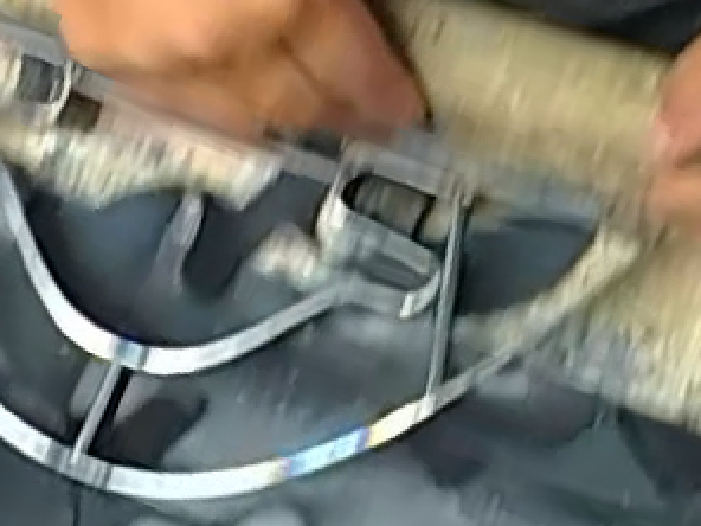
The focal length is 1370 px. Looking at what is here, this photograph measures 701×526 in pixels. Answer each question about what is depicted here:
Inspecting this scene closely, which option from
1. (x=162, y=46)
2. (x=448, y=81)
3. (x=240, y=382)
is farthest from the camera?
(x=240, y=382)

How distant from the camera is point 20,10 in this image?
433mm

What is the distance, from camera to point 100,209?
0.455 metres

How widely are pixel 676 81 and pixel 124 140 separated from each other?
182 millimetres

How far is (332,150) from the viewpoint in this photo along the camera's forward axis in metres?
0.446

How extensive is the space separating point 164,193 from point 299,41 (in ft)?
0.353

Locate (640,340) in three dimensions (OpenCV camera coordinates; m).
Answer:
(0.090, 0.024, 0.428)

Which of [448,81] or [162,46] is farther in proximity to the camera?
[448,81]

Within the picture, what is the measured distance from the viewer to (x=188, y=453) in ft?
1.466

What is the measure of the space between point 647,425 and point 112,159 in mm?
193

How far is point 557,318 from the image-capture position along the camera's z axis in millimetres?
431

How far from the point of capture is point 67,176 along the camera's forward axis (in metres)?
0.458

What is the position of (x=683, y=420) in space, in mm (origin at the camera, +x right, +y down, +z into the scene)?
(102, 48, 425)

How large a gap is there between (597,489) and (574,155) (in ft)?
0.337

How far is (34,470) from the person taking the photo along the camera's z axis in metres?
0.439

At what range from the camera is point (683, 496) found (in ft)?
1.356

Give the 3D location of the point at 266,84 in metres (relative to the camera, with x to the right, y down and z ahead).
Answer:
(-0.023, -0.049, 0.374)

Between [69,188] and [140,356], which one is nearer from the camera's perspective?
[140,356]

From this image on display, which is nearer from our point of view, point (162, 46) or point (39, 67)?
point (162, 46)

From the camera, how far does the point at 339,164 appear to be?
446 mm

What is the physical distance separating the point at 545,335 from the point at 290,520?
0.102 m

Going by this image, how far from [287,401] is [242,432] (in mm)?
18

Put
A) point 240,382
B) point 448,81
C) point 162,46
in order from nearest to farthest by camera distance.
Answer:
point 162,46
point 448,81
point 240,382
